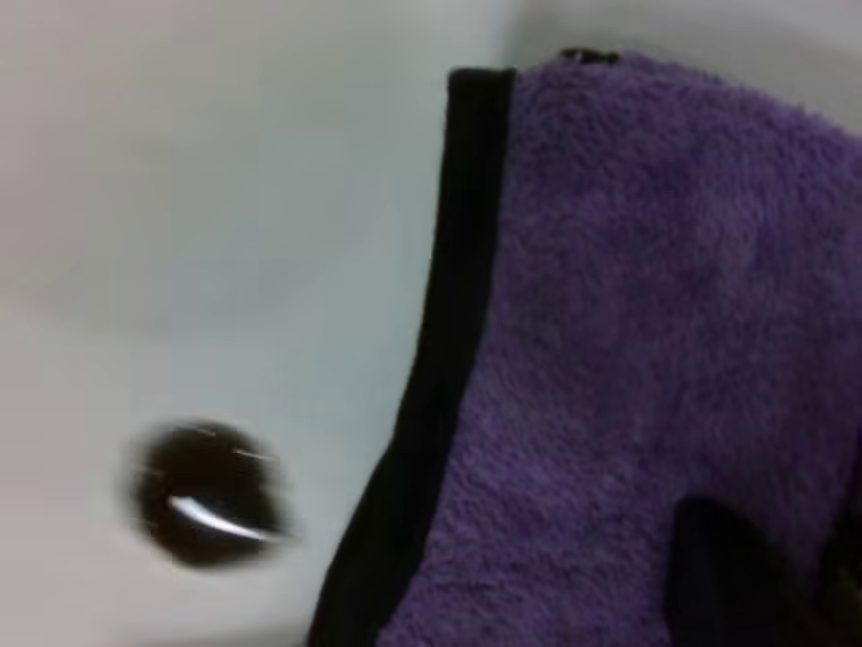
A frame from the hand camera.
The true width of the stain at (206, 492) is 2.8 centimeters.
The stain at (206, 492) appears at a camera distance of 14.8 centimeters.
